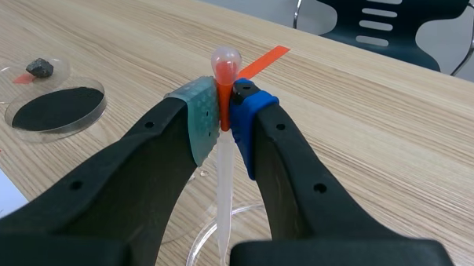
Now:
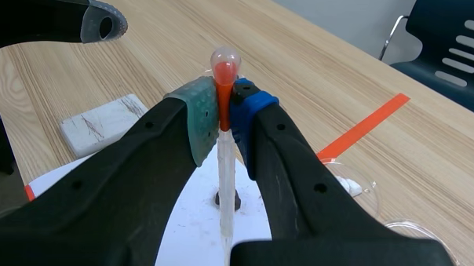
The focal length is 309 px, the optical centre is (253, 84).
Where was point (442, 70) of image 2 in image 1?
[362, 34]
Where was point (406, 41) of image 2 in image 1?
[319, 11]
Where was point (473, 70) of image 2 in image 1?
[390, 27]
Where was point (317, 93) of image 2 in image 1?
[165, 65]
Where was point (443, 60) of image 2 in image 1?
[360, 23]
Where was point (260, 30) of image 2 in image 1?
[111, 12]
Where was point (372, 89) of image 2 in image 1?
[242, 48]
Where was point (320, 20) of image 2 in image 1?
[228, 7]
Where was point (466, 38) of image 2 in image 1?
out of view
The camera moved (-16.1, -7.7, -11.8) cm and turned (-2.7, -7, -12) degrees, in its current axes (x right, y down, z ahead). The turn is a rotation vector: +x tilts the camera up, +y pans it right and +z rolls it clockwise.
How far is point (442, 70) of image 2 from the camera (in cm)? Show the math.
In image 1: (362, 34)
Lens distortion: small
Corrected for the turn = (362, 34) rotated by (2.7, 7, 12) degrees = (418, 45)
Shift in y = 45 - 70 = -25 px
Pixels from centre = 45 - 84 = -39 px
Depth = (focal length · move down - pixels from centre · move ahead) / shift = (309 · (-7.7) - (-39) · (-11.8)) / (-25) = (-2379.3 - 460.2) / (-25) = -2839.5 / (-25) = 113.6 cm
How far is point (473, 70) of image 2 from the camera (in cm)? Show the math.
In image 1: (390, 27)
Lens distortion: small
Corrected for the turn = (390, 27) rotated by (2.7, 7, 12) degrees = (451, 44)
Shift in y = 44 - 70 = -26 px
Pixels from centre = 44 - 84 = -40 px
Depth = (focal length · move down - pixels from centre · move ahead) / shift = (309 · (-7.7) - (-40) · (-11.8)) / (-26) = (-2379.3 - 472) / (-26) = -2851.3 / (-26) = 109.7 cm
